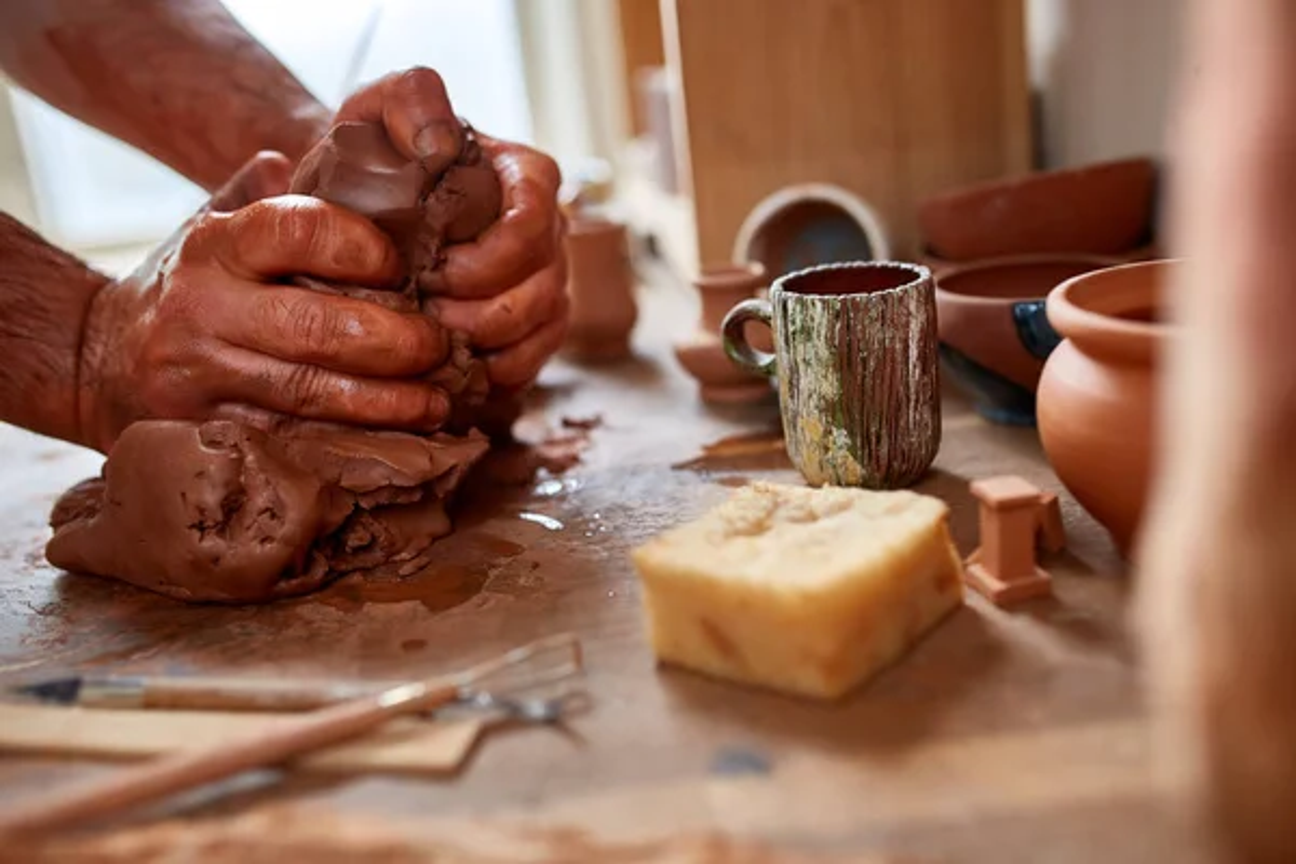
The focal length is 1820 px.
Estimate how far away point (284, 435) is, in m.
0.877
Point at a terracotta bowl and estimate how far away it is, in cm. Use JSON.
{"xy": [1107, 392], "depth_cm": 74.3}
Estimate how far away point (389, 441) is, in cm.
87.9
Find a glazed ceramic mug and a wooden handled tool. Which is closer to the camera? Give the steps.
Glazed ceramic mug: pixel (852, 370), depth: about 87.2 cm
Wooden handled tool: pixel (195, 694), depth: about 73.8 cm
Compare the depths: 73.8 < 87.2
Answer: wooden handled tool
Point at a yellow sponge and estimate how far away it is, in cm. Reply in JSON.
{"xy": [802, 584], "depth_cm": 69.4}
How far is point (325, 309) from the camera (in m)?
0.862
